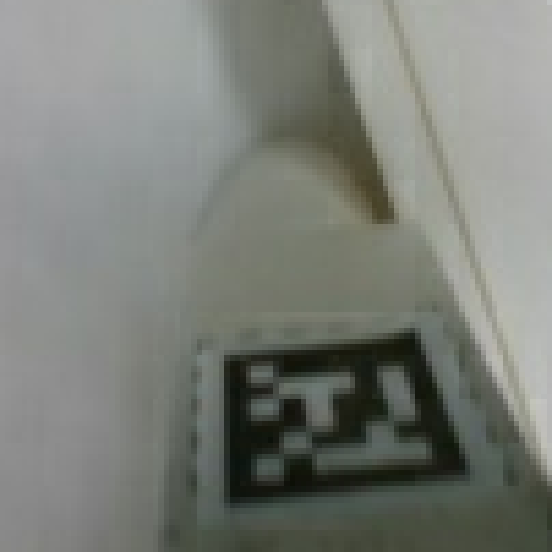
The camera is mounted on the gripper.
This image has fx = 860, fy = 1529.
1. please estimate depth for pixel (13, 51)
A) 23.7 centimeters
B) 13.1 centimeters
B)
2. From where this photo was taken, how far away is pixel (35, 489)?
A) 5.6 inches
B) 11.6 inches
A)
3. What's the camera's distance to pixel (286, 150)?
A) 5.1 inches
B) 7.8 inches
A)
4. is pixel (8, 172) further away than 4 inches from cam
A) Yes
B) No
A)
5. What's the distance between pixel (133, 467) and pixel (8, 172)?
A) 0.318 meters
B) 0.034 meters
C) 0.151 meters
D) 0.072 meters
B)
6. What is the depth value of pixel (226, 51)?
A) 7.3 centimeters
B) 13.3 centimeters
B)
